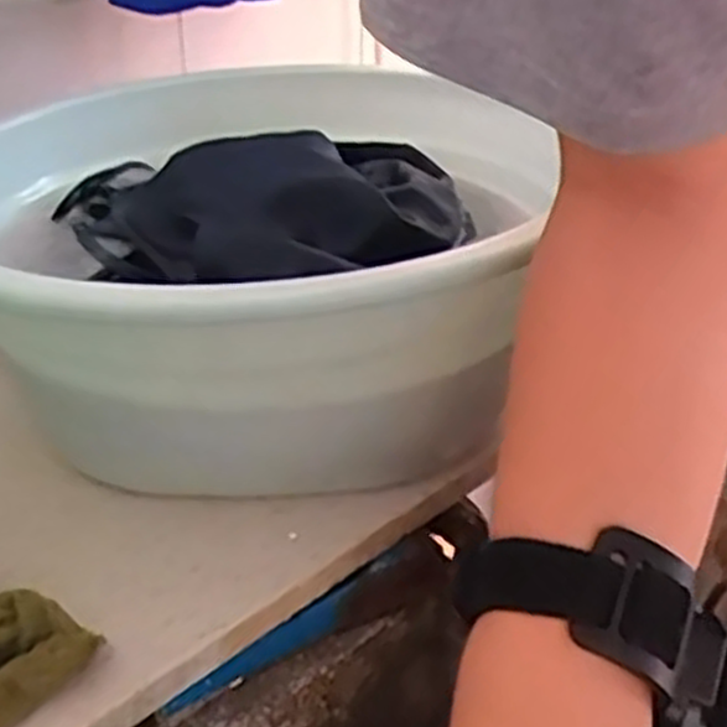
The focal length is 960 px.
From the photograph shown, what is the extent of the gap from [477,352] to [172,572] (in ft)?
0.54

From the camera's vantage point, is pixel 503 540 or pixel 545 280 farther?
pixel 545 280

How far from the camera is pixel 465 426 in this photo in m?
0.46

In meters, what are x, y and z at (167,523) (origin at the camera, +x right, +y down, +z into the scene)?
(-0.092, 0.074, 0.456)

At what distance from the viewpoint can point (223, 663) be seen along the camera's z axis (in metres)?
0.40

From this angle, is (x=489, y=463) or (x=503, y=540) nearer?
(x=503, y=540)

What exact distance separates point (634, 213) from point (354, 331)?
0.409ft

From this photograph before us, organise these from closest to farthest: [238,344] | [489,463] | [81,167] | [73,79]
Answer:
[238,344] < [489,463] < [81,167] < [73,79]

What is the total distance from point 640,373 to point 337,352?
13.4cm

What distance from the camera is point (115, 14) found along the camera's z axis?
26.87 inches

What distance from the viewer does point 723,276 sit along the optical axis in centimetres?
30.4

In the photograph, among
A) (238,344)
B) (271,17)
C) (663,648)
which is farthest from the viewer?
(271,17)

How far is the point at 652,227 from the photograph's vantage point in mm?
295

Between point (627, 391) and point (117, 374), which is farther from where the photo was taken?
point (117, 374)

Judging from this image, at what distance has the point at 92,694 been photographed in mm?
370

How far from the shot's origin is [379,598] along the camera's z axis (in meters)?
0.45

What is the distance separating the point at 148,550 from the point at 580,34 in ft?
0.97

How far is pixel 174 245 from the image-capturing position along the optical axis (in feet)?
1.62

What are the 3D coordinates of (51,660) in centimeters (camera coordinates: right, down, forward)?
(-11.5, 10.9, 36.3)

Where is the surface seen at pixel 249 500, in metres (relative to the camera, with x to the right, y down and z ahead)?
(-0.054, 0.065, 0.462)

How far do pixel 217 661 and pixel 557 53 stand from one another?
270 mm

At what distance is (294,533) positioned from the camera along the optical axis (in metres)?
0.44

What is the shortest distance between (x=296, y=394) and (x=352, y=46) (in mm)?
566
